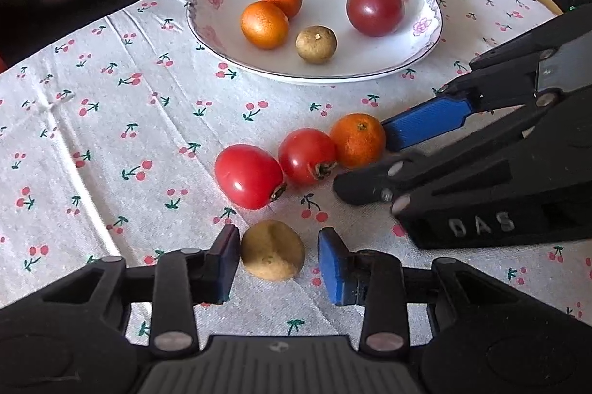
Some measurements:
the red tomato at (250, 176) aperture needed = 2.9 cm
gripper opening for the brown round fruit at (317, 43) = 2.5 cm
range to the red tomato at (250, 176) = 16.5 cm
